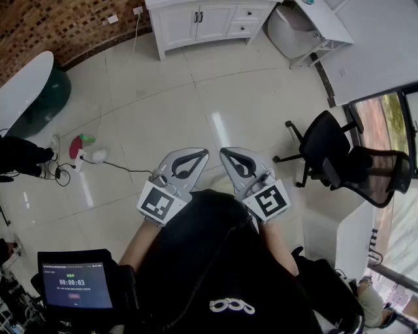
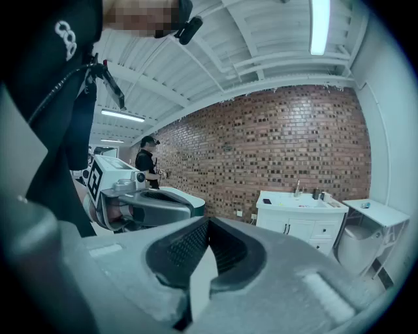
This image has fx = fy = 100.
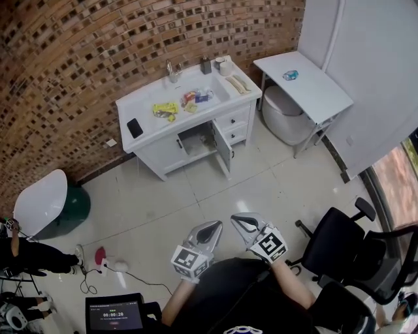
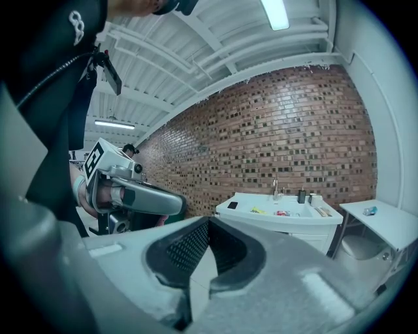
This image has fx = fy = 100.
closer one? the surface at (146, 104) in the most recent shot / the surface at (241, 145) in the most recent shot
the surface at (241, 145) in the most recent shot
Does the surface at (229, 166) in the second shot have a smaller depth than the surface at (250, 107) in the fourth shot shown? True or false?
false
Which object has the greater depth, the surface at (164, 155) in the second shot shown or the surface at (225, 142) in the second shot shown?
the surface at (164, 155) in the second shot shown
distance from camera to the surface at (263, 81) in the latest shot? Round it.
3 feet
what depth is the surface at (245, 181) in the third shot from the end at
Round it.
4 feet
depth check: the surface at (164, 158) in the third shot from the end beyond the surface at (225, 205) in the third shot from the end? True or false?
true
